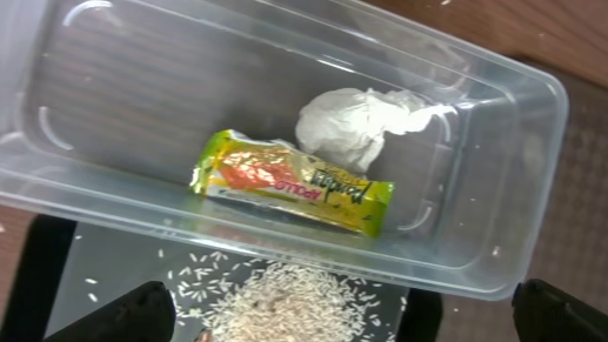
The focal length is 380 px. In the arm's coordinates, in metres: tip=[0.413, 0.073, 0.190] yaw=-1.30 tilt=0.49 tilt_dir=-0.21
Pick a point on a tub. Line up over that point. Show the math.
Tub: pixel (102, 84)
Spot straight below the gripper: (278, 209)
Error right in the picture ≈ -0.117 m
Error up in the picture ≈ 0.084 m
Picture right, in the arm's axes = (cos(yaw), sin(yaw)) = (cos(-1.30), sin(-1.30)) = (0.267, -0.964)
Picture up, in the arm's axes = (-sin(yaw), cos(yaw)) = (0.964, 0.267)
Move = error right × picture right + error up × picture up = -0.117 × (0.267, -0.964) + 0.084 × (0.964, 0.267) = (0.050, 0.135) m
Goal = tip + move = (0.413, 0.073) + (0.050, 0.135) = (0.463, 0.208) m
Distance to move = √(0.050² + 0.135²) = 0.144 m
Lined up before the move (within 0.02 m)? 0.144 ≥ 0.02, so no
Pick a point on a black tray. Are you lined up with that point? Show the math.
Black tray: pixel (117, 272)
Spot straight below the gripper: (278, 209)
Error right in the picture ≈ -0.110 m
Error up in the picture ≈ -0.045 m
Picture right, in the arm's axes = (cos(yaw), sin(yaw)) = (cos(-1.30), sin(-1.30)) = (0.267, -0.964)
Picture up, in the arm's axes = (-sin(yaw), cos(yaw)) = (0.964, 0.267)
Move = error right × picture right + error up × picture up = -0.110 × (0.267, -0.964) + (-0.045) × (0.964, 0.267) = (-0.073, 0.094) m
Goal = tip + move = (0.413, 0.073) + (-0.073, 0.094) = (0.340, 0.167) m
Distance to move = √((-0.073)² + 0.094²) = 0.119 m
Lined up (within 0.02 m)? 0.119 ≥ 0.02, so no
